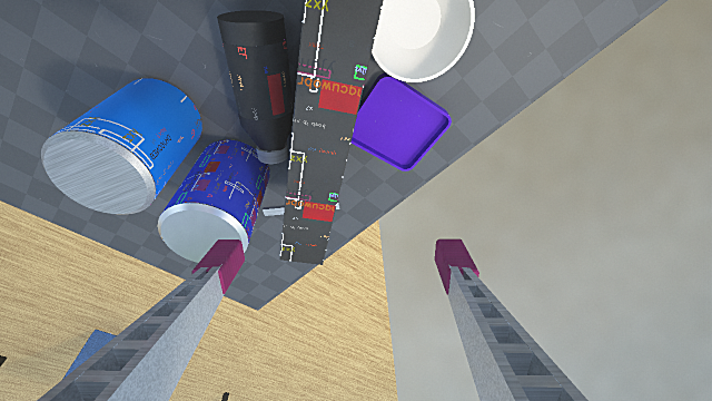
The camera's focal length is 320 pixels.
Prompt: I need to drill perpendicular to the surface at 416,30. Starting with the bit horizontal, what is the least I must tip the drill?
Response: Approx. 90°

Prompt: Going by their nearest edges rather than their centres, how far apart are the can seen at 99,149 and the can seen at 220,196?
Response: Approx. 0.010 metres

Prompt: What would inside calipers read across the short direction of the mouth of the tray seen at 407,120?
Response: Approx. 0.071 metres

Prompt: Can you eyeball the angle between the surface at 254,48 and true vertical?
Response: Approx. 79°

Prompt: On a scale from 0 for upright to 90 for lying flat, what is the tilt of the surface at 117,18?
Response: Approx. 90°

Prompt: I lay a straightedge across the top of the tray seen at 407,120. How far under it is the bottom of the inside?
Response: Approx. 0.009 metres

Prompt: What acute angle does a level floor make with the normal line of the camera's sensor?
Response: Approx. 50°

